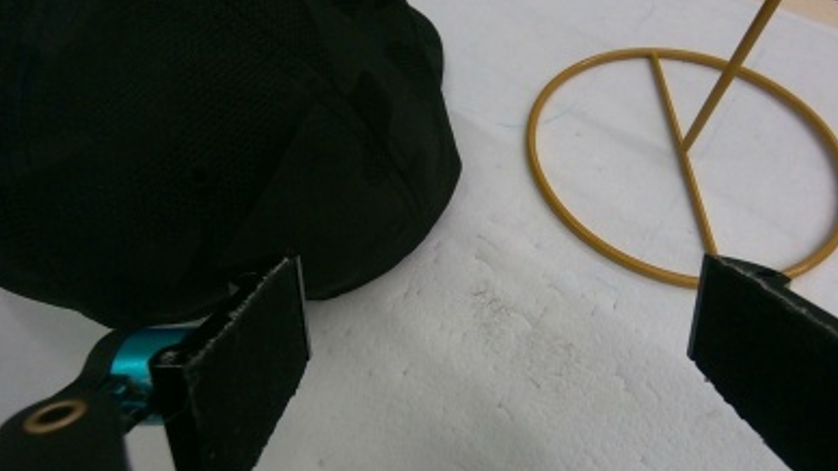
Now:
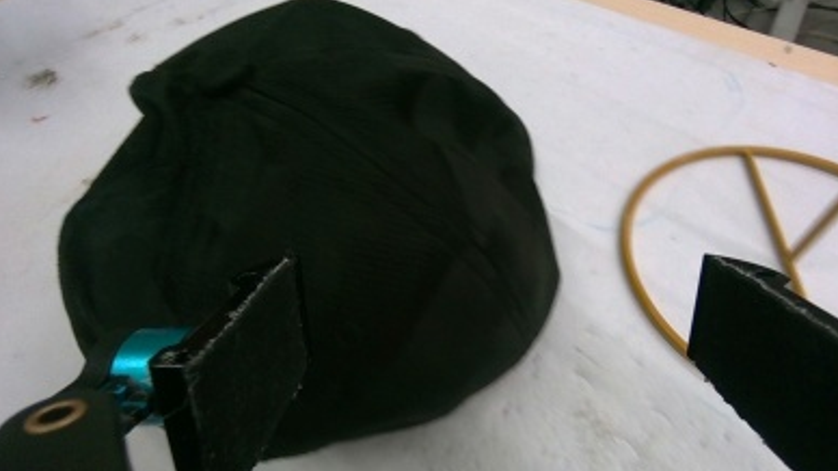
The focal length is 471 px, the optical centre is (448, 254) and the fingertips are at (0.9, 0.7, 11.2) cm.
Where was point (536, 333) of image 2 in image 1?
[435, 222]
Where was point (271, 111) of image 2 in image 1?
out of view
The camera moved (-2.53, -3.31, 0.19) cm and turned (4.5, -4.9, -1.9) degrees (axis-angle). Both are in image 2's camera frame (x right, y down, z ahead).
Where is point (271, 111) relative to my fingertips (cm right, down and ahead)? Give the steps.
Same point in image 1: out of view, so can't triangulate
Depth ≈ 12.2 cm
Right of the camera = (x − centre x) × depth / focal length = (271 − 448) × 12.2 / 471 = -4.6 cm
Down from the camera = (y − centre y) × depth / focal length = (111 − 254) × 12.2 / 471 = -3.7 cm
From the fingertips = (right, down, depth) − fingertips = (-4.6, -3.7, 12.2) − (0.9, 0.7, 11.2) = (-5.5, -4.4, 1.0) cm
Between the fingers? no
